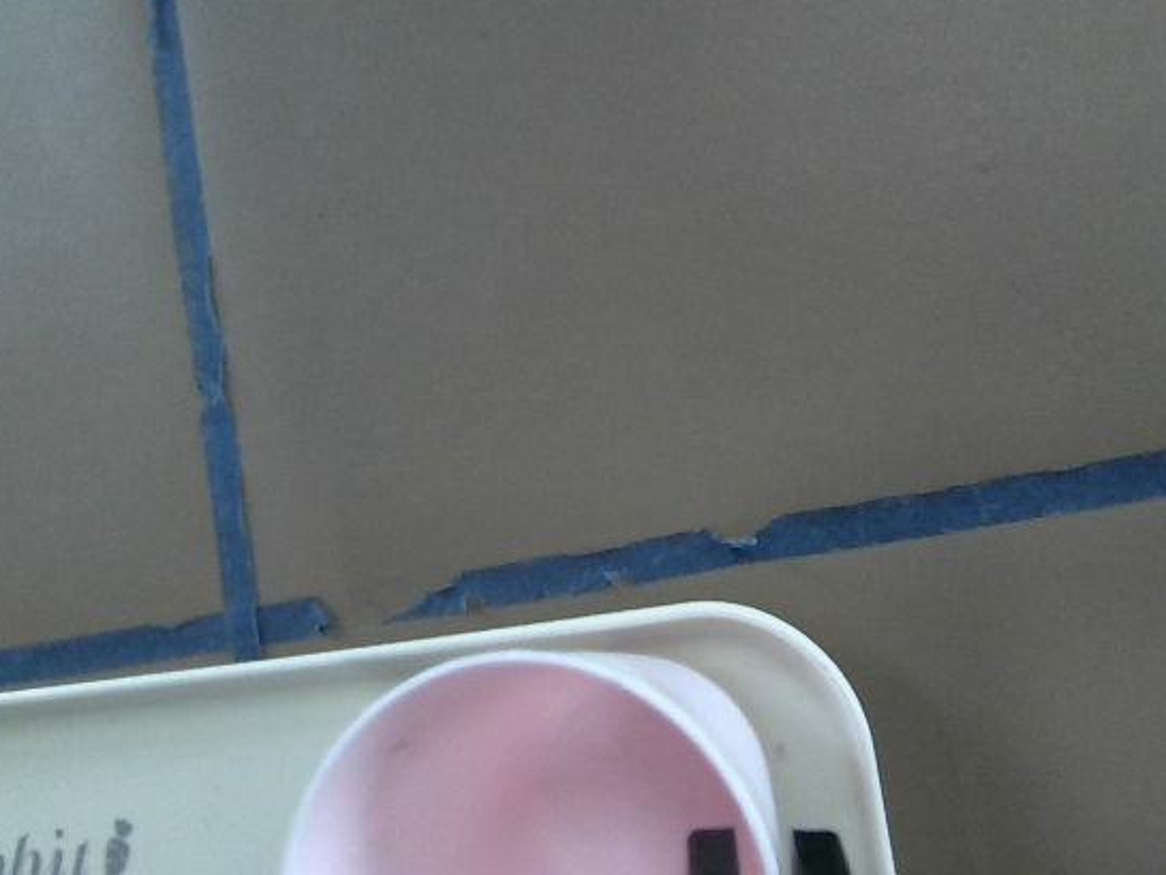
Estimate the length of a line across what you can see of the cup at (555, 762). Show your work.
Actual size ≈ 9.4 cm
Edges: (321, 762), (764, 762)
Size in the image = 764 - 321 = 443 px
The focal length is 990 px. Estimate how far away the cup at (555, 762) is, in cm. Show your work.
Depth = focal length · actual size / size in the image = 990 · 9.4 / 443 = 21.0 cm
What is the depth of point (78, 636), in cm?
26.5
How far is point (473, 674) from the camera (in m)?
0.201
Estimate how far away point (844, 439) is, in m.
0.230
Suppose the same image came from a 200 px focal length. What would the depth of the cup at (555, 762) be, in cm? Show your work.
Depth = focal length · actual size / size in the image = 200 · 9.4 / 443 = 4.2 cm
